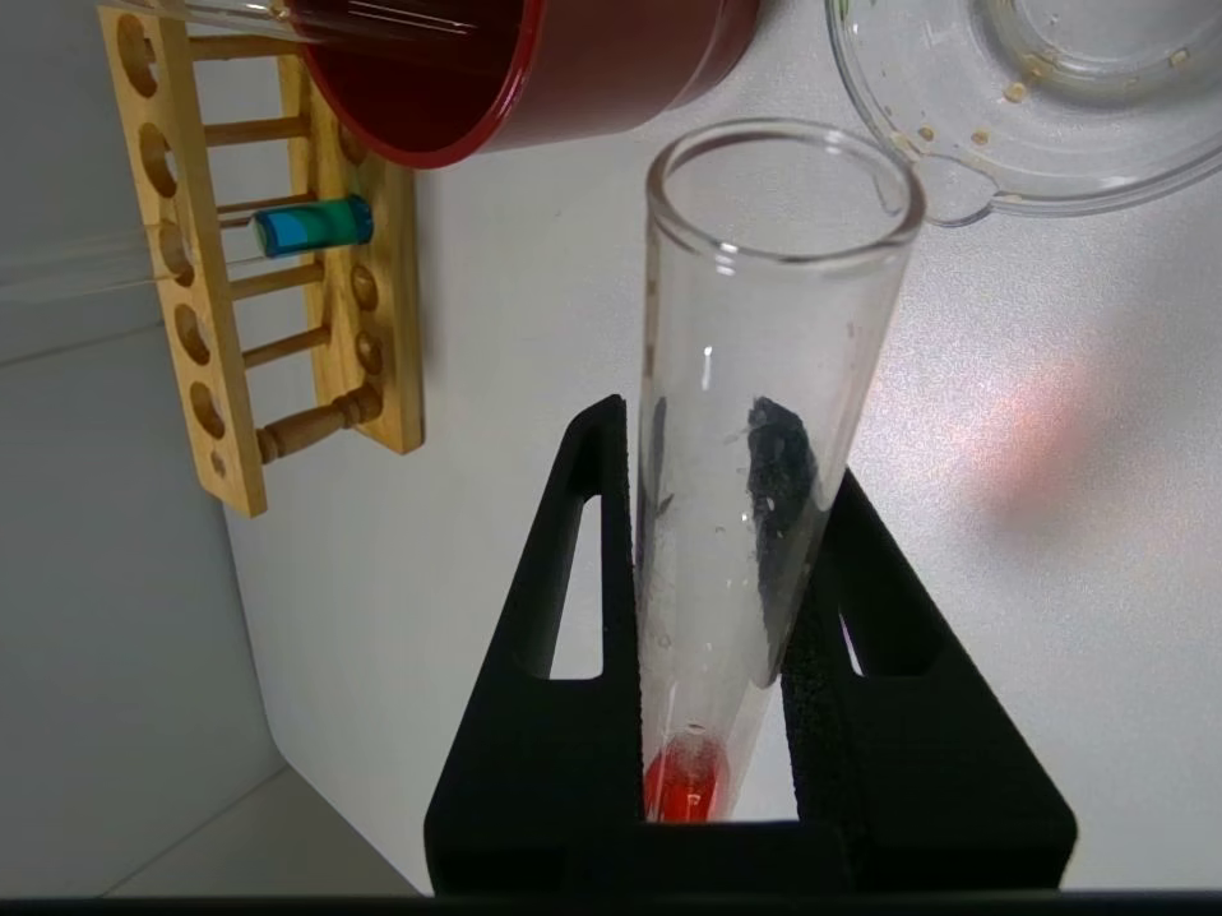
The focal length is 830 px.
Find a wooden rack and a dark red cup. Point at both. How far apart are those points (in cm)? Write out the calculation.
Wooden rack: pixel (359, 339), depth ≈ 35.9 cm
Dark red cup: pixel (614, 59), depth ≈ 17.3 cm
Gap in the image plane ≈ 11.9 cm
Depth gap = 35.9 - 17.3 = 18.6 cm
Straight-line distance = sqrt(gap in the image plane^2 + depth gap^2) = sqrt(11.9^2 + 18.6^2) = 22.1 cm
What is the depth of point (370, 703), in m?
0.532
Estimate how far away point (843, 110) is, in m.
0.210
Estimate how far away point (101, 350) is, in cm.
46.9
